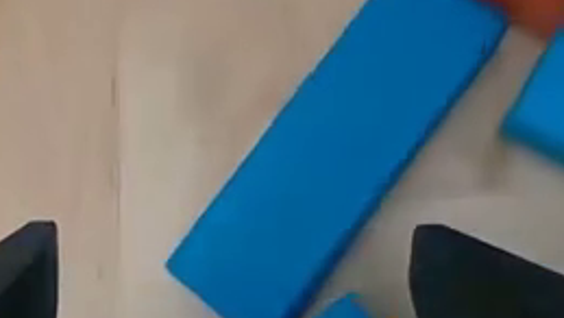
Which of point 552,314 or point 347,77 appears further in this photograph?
point 347,77

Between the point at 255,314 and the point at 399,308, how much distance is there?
3.4 centimetres

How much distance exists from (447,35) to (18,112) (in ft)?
0.36

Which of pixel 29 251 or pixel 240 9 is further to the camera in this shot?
pixel 240 9

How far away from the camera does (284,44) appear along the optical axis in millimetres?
179

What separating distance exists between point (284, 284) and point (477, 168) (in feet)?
0.17

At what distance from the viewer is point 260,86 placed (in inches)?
6.98

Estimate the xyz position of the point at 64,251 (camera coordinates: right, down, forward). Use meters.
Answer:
(-0.055, 0.023, 0.173)

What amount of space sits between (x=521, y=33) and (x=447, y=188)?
4.1 centimetres

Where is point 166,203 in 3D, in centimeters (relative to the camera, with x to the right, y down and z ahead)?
(-2.9, 1.1, 17.3)

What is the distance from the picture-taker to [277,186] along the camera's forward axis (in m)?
0.16

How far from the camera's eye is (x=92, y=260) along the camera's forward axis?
17.2 cm

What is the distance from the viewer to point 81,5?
0.610 feet

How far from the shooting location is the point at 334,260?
0.525 ft

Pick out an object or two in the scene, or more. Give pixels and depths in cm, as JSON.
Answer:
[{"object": "long blue block", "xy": [336, 151], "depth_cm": 15.8}]

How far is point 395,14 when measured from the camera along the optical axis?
0.537 ft

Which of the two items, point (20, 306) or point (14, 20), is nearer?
point (20, 306)

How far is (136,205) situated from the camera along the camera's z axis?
0.17 m
